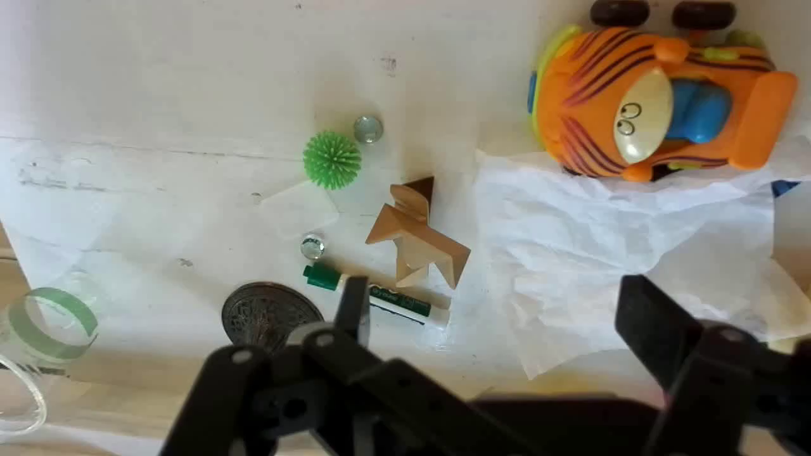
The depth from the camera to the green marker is 36.2 cm.
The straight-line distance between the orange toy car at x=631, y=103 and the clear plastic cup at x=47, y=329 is 48.3 cm.
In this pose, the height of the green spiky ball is 2.7 cm.
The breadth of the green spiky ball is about 3.8 cm.
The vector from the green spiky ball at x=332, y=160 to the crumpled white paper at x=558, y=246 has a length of 16.8 cm.
